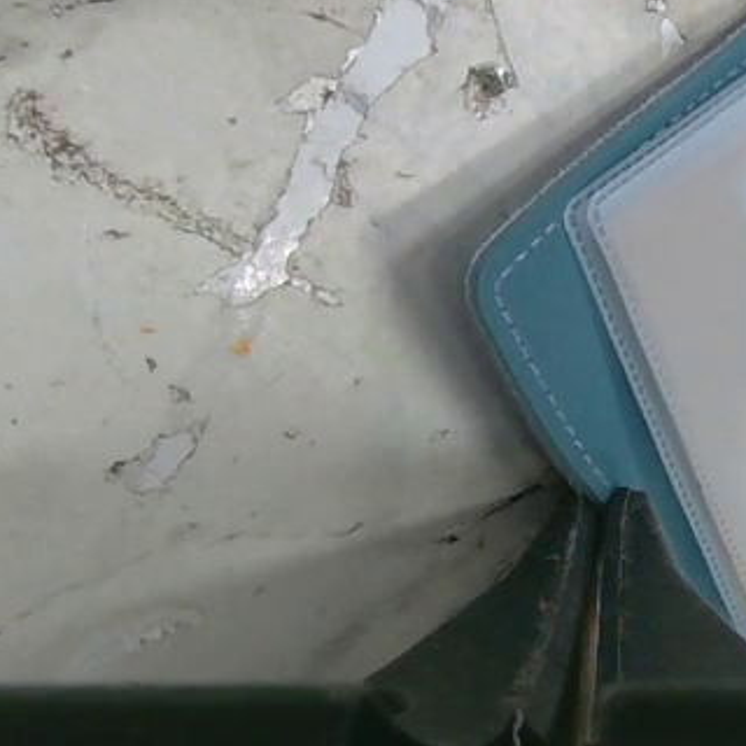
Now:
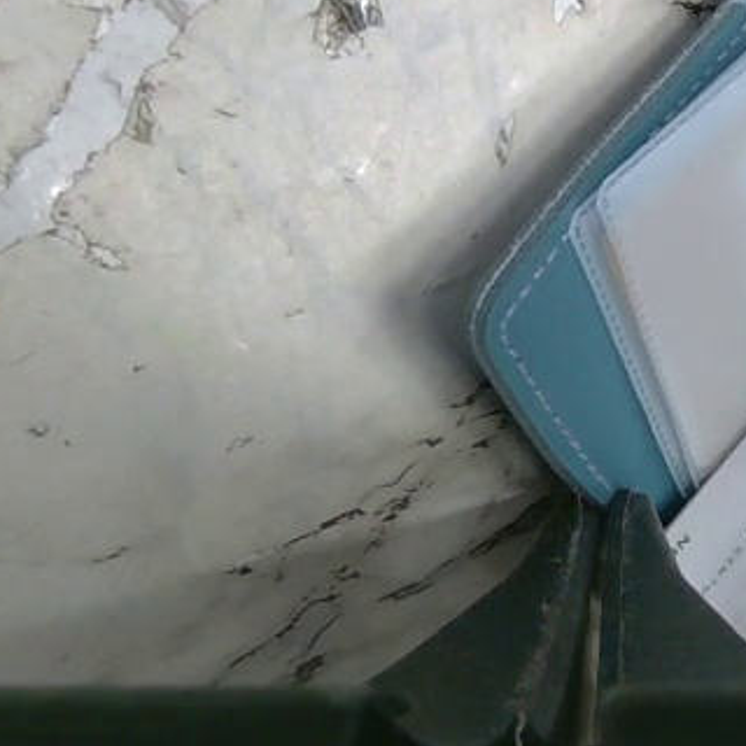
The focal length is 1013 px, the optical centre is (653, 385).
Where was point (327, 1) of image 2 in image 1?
[472, 74]
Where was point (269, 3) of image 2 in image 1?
[428, 84]
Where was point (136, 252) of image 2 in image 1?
[348, 291]
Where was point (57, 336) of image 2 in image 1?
[298, 361]
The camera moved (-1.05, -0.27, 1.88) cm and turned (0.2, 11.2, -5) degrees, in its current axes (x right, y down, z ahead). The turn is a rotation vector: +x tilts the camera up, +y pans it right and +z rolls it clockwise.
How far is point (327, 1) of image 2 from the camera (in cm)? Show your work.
In image 1: (472, 74)
Lens distortion: small
With the camera's turn undone = (472, 74) rotated by (-0.2, -11.2, 5) degrees = (288, 37)
Parallax in x = 288 - 327 = -39 px
Pixels from centre = 288 - 653 = -365 px
Depth = (focal length · move right - pixels from centre · move ahead) / parallax = (1013 · (-1.05) - (-365) · 1.88) / (-39) = (-1063.65 - (-686.2)) / (-39) = -377.45 / (-39) = 9.7 cm
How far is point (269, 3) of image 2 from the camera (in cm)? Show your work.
In image 1: (428, 84)
Lens distortion: small
With the camera's turn undone = (428, 84) rotated by (-0.2, -11.2, 5) degrees = (238, 40)
Parallax in y = 40 - 3 = 37 px
Pixels from centre = 40 - 385 = -345 px
Depth = (focal length · move down - pixels from centre · move ahead) / parallax = (1013 · (-0.27) - (-345) · 1.88) / 37 = (-273.51 - (-648.6)) / 37 = 375.09 / 37 = 10.1 cm
